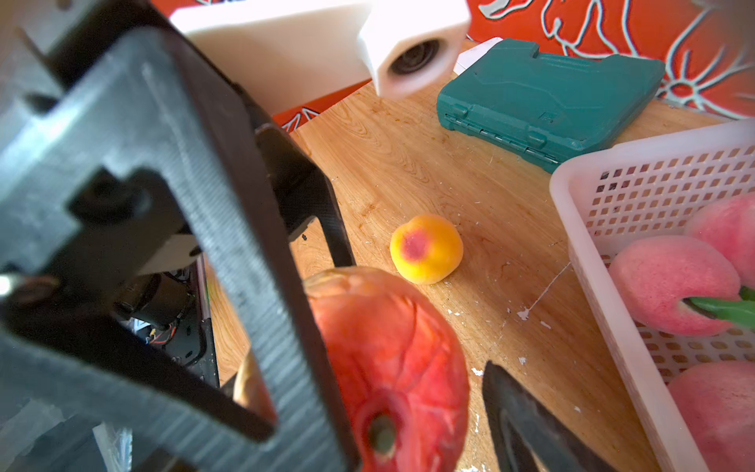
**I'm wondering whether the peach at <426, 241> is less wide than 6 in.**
yes

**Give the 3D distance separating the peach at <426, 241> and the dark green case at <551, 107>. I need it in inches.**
~10.4 in

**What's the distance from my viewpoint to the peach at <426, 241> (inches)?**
~11.0 in

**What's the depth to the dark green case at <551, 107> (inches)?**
~14.2 in

